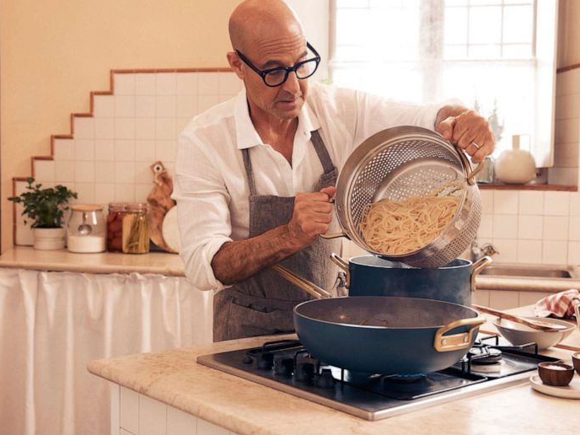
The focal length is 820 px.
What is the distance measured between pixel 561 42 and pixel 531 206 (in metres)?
0.87

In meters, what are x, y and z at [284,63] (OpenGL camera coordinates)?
(-0.01, 0.37, -1.94)

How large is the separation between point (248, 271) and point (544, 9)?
2.59 meters

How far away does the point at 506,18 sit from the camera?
401 centimetres

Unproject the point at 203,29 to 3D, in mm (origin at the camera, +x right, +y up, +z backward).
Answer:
(-432, 944, -4114)

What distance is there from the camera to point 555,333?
5.93 ft

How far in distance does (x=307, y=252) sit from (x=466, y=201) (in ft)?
1.94

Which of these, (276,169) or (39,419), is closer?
(276,169)

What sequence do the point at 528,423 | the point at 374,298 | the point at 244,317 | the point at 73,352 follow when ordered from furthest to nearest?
the point at 73,352, the point at 244,317, the point at 374,298, the point at 528,423

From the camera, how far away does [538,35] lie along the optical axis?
3941 millimetres

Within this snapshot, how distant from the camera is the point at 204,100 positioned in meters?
4.12

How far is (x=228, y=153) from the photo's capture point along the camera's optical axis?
2.16 metres

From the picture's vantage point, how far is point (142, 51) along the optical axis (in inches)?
165

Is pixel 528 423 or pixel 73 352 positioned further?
pixel 73 352

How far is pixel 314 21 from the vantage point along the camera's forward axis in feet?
13.6

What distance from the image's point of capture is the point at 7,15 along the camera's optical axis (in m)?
4.26

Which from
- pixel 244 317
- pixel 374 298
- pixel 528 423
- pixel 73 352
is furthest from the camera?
pixel 73 352

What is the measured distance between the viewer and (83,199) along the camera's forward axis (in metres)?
4.26

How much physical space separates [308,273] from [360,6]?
7.66 ft

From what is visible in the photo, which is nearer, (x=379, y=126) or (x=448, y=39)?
(x=379, y=126)

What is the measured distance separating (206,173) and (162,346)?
1584mm

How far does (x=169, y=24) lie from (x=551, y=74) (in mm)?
1891

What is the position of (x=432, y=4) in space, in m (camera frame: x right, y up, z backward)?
(0.71, 1.06, -4.06)
